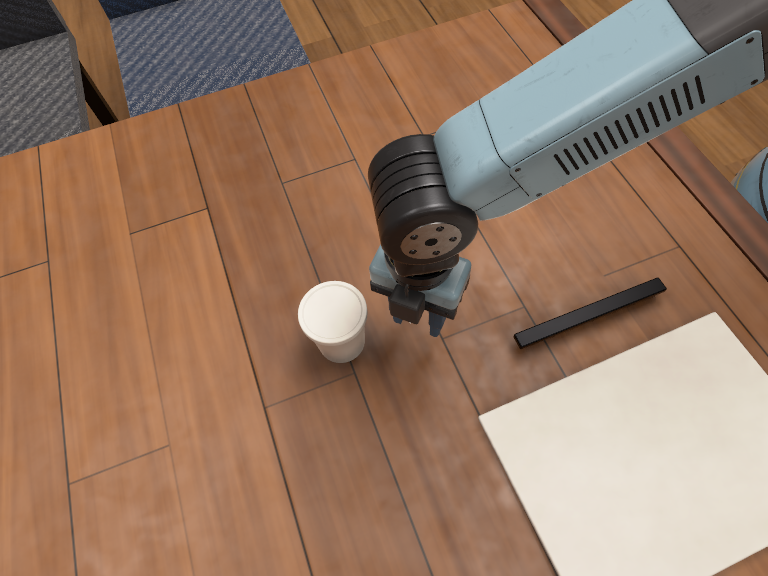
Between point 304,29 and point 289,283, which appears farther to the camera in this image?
point 304,29

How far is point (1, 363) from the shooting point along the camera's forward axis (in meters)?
0.698

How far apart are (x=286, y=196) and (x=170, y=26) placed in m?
1.019

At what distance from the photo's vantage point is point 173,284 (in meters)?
0.743

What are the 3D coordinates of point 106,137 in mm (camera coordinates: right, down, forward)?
(-469, -254, 889)

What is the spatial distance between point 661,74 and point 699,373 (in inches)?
17.66

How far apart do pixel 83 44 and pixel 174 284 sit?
6.781 ft

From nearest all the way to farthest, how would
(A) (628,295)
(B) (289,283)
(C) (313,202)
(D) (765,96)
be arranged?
(A) (628,295), (B) (289,283), (C) (313,202), (D) (765,96)

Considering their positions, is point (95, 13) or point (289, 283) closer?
point (289, 283)

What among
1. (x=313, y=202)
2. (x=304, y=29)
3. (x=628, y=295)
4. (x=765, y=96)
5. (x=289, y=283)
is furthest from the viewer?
(x=304, y=29)

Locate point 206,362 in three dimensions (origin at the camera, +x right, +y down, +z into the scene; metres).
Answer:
(-0.231, 0.097, 0.684)

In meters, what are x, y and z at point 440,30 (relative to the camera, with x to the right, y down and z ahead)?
(0.105, -0.478, 0.976)

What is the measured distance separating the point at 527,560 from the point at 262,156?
26.64 inches

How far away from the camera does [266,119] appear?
0.889 meters

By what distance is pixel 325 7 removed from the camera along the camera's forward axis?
227.4 centimetres

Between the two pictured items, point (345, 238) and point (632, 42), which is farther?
point (345, 238)

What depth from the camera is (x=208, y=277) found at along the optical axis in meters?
0.746

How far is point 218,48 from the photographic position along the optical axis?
1435 millimetres

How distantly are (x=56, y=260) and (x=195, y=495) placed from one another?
419 mm

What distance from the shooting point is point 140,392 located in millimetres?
669

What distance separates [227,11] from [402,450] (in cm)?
141.1

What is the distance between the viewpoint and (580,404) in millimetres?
624

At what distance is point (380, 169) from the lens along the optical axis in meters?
0.423
